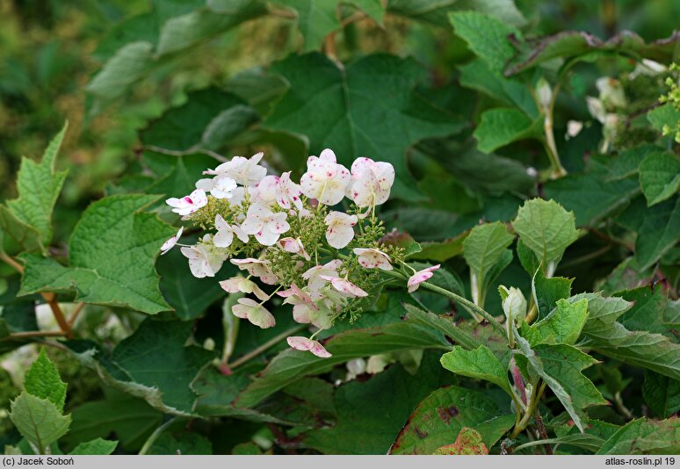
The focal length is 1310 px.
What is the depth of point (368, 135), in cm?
114.4
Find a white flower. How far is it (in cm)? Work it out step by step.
Pixel: (242, 169)
Edges: (203, 171), (266, 169)
Size in the image = √((266 - 203)² + (171 - 169)²) = 63 px
Physical size ≈ 3.9 cm
Distance = focal length × physical size / size in the image = 1310 × 3.9 / 63 = 81.1 cm
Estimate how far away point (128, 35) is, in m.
1.289
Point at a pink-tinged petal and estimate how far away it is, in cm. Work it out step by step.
Pixel: (308, 346)
Edges: (287, 338), (331, 355)
Size in the image = √((331 - 287)² + (355 - 338)²) = 47 px
Physical size ≈ 2.9 cm
Distance = focal length × physical size / size in the image = 1310 × 2.9 / 47 = 80.8 cm
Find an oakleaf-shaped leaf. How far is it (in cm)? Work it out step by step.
Pixel: (359, 111)
Edges: (273, 70), (456, 132)
Size in the image = √((456 - 273)² + (132 - 70)²) = 193 px
Physical size ≈ 17.0 cm
Distance = focal length × physical size / size in the image = 1310 × 17.0 / 193 = 115.4 cm
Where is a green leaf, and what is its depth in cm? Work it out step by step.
Pixel: (340, 353)
Edges: (236, 400), (440, 332)
Size in the image = √((440 - 236)² + (400 - 332)²) = 215 px
Physical size ≈ 14.1 cm
Distance = focal length × physical size / size in the image = 1310 × 14.1 / 215 = 85.9 cm
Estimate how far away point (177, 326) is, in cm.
100.2
